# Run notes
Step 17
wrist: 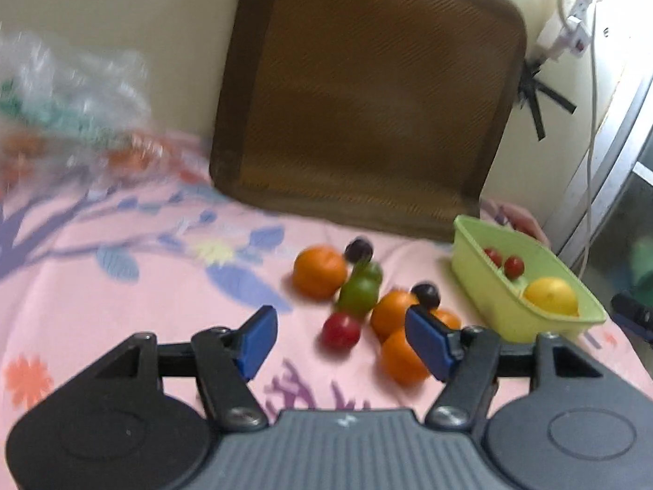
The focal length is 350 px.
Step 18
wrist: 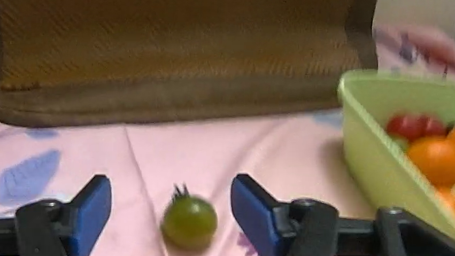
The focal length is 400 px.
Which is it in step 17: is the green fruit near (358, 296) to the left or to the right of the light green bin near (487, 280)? left
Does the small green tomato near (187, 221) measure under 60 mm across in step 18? Yep
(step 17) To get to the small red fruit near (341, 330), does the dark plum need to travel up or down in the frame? down
